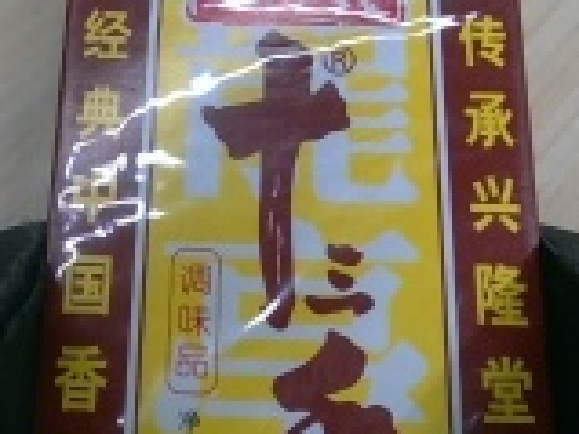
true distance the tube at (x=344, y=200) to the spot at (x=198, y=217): tube not visible
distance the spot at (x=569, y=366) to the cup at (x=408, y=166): not found
